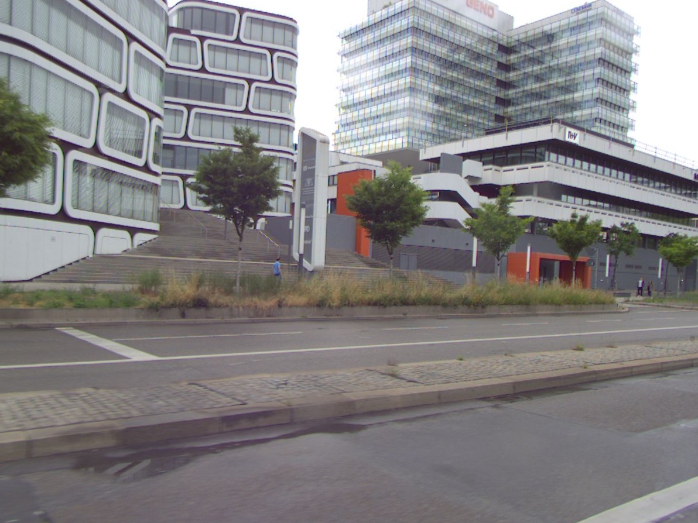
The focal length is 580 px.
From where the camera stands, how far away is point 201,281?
1922cm

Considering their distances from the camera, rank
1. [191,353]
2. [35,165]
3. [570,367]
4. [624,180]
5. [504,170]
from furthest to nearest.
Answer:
[624,180]
[504,170]
[35,165]
[191,353]
[570,367]

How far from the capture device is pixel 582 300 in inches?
1350

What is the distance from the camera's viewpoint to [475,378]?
26.8 feet

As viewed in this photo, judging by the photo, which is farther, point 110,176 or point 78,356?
point 110,176

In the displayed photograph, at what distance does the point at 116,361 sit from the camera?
890 centimetres

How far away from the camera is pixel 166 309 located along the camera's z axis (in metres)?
17.3

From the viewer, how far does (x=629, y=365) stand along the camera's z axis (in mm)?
10565

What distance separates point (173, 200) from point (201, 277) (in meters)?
41.9

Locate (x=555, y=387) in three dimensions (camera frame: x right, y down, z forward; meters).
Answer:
(2.98, 1.79, 8.91)

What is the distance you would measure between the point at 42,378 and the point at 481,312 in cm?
2189

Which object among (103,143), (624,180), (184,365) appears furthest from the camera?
(624,180)

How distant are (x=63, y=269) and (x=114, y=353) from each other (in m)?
18.7

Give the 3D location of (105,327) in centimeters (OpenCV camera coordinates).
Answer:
(-625, 162, 1409)

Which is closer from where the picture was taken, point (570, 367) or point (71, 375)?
point (71, 375)

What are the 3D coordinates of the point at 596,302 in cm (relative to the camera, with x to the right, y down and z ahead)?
(1398, 227, 3533)

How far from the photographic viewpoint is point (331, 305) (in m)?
21.7

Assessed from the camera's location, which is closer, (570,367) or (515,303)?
(570,367)

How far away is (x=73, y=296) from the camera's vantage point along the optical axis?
16.3 metres

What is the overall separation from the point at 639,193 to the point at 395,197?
69.0m

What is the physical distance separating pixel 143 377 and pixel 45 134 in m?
11.0

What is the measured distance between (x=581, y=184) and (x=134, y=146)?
186 feet

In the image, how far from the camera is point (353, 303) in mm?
22615
